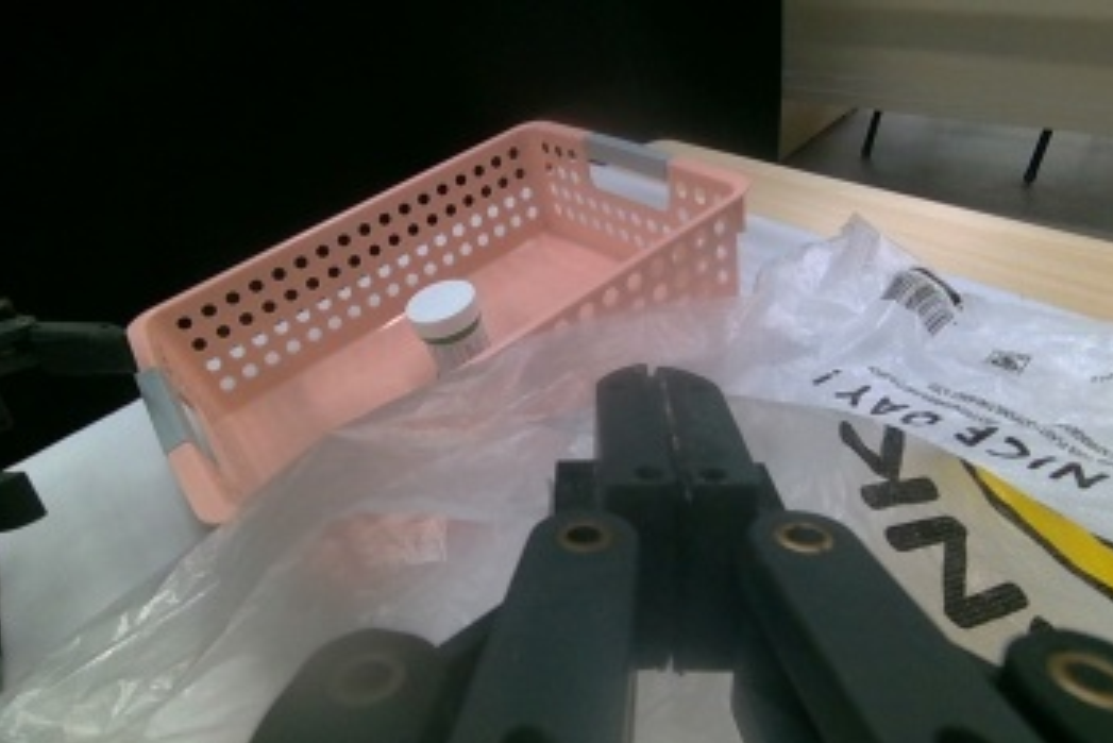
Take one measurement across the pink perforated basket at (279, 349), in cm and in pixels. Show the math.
Actual span ≈ 30.1 cm
Edges: (154, 421), (713, 170)
Apparent span = √((713 − 154)² + (421 − 170)²) = 613 px
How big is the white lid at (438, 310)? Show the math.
Actual span ≈ 3.8 cm
Edges: (412, 324), (474, 293)
Apparent span = √((474 − 412)² + (324 − 293)²) = 69 px
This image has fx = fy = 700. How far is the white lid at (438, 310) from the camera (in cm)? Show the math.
Distance from the camera = focal length × actual span / apparent span = 700 × 3.8 / 69 = 38.6 cm
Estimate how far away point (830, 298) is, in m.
0.34
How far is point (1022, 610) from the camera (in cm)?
23.5
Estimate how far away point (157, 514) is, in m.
0.39
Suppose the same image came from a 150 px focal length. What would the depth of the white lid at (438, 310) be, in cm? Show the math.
Distance from the camera = focal length × actual span / apparent span = 150 × 3.8 / 69 = 8.3 cm
